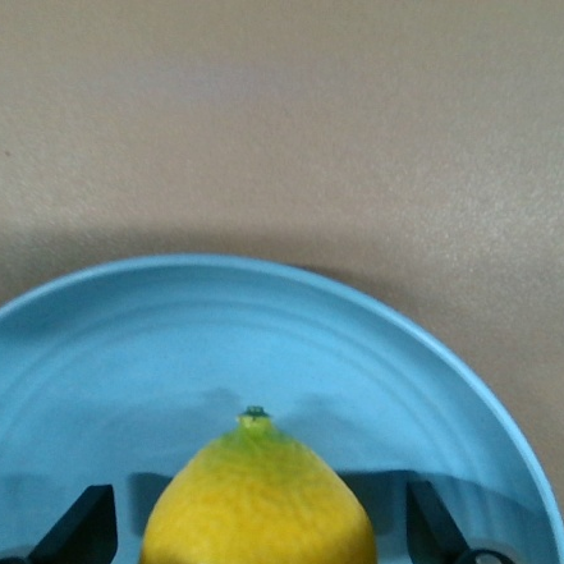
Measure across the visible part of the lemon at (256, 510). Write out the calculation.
Real size ≈ 5.0 cm
Edge pixels: (152, 510), (363, 510)
Size in the image = 363 − 152 = 211 px
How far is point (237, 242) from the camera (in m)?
0.150
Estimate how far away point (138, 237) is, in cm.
15.2
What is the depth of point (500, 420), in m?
0.125
